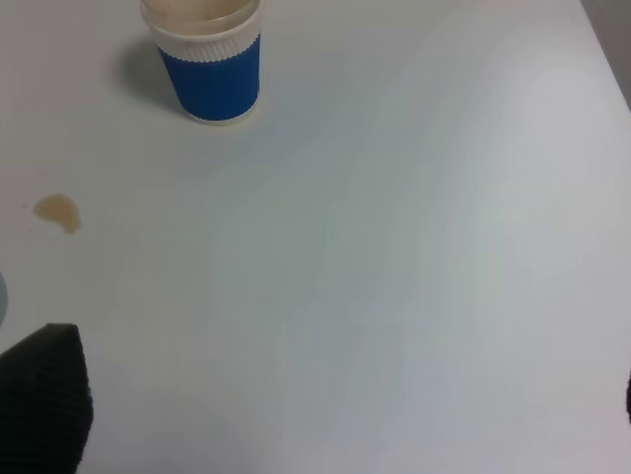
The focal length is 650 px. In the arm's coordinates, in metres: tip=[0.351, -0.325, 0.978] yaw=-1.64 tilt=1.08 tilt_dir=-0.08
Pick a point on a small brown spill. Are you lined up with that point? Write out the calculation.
Small brown spill: pixel (57, 212)
Spot straight below the gripper: below the image
Offset right in the image ≈ -0.178 m
Offset up in the image ≈ 0.212 m
Image right, in the arm's axes = (cos(yaw), sin(yaw)) = (cos(-1.64), sin(-1.64)) = (-0.069, -0.998)
Image up, in the arm's axes = (-sin(yaw), cos(yaw)) = (0.998, -0.069)
Move = offset right × image right + offset up × image up = -0.178 × (-0.069, -0.998) + 0.212 × (0.998, -0.069) = (0.224, 0.163) m
Target = tip + move = (0.351, -0.325) + (0.224, 0.163) = (0.575, -0.162) m
Distance to move = √(0.224² + 0.163²) = 0.277 m
Lined up (within 0.02 m)? 0.277 ≥ 0.02, so no
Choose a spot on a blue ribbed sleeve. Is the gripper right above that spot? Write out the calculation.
Blue ribbed sleeve: pixel (215, 86)
Spot straight below the gripper: below the image
Offset right in the image ≈ -0.083 m
Offset up in the image ≈ 0.289 m
Image right, in the arm's axes = (cos(yaw), sin(yaw)) = (cos(-1.64), sin(-1.64)) = (-0.069, -0.998)
Image up, in the arm's axes = (-sin(yaw), cos(yaw)) = (0.998, -0.069)
Move = offset right × image right + offset up × image up = -0.083 × (-0.069, -0.998) + 0.289 × (0.998, -0.069) = (0.294, 0.063) m
Target = tip + move = (0.351, -0.325) + (0.294, 0.063) = (0.645, -0.262) m
Distance to move = √(0.294² + 0.063²) = 0.301 m
Lined up (within 0.02 m)? 0.301 ≥ 0.02, so no
